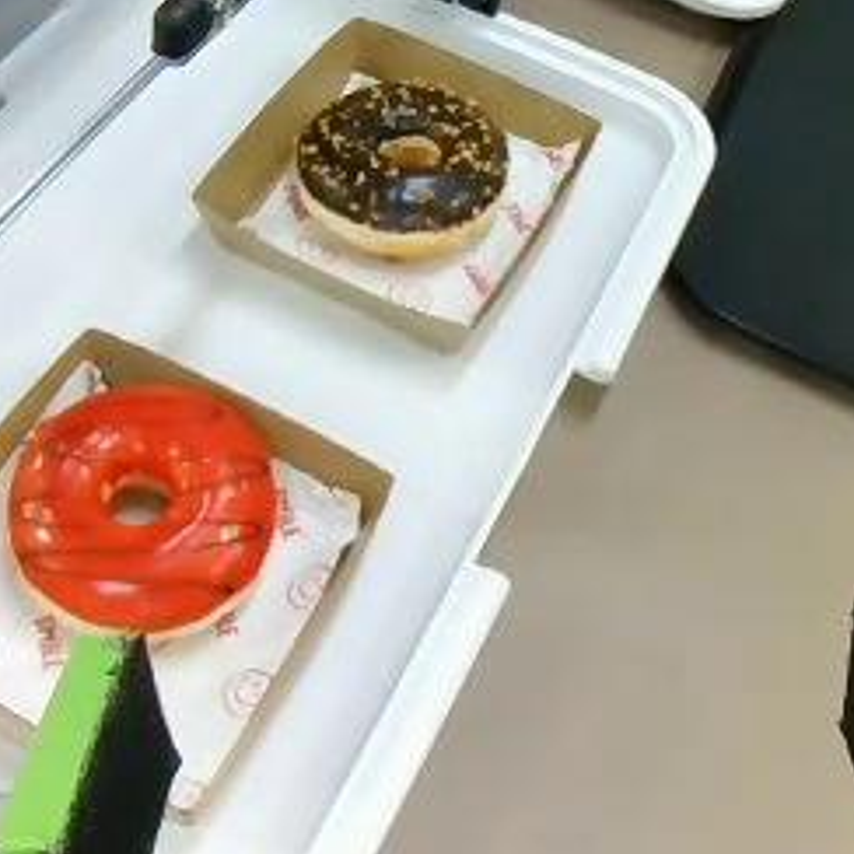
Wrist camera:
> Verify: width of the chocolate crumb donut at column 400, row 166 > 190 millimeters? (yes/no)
no
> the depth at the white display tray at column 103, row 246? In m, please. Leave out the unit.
0.524
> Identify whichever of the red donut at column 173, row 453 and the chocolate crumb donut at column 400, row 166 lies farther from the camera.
chocolate crumb donut
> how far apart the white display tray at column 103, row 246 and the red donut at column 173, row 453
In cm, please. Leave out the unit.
12.9
